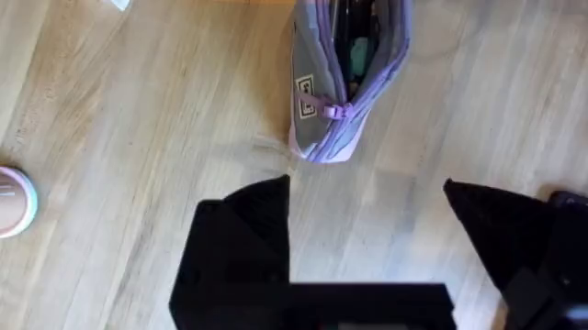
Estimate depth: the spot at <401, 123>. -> 14.9 inches.
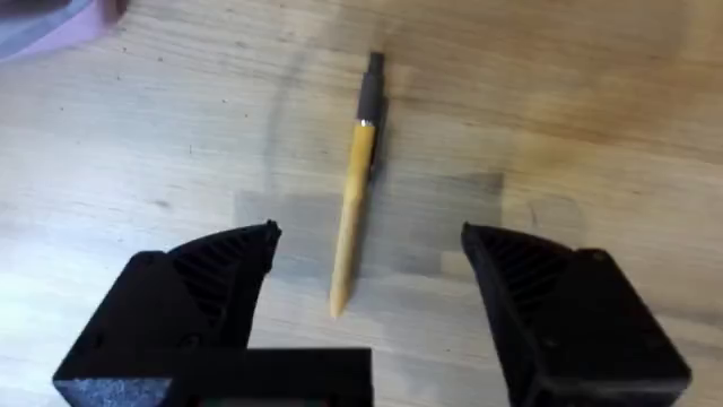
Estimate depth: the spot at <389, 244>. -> 9.2 inches.
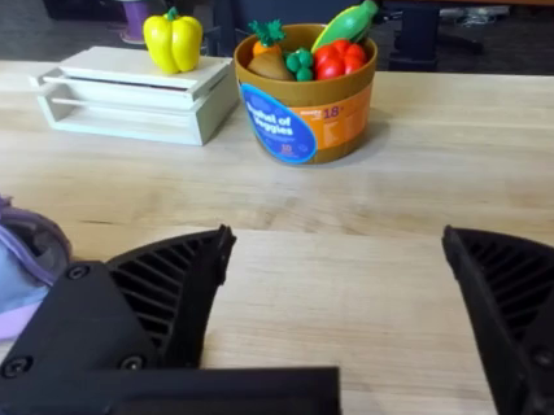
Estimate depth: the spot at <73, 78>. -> 21.6 inches.
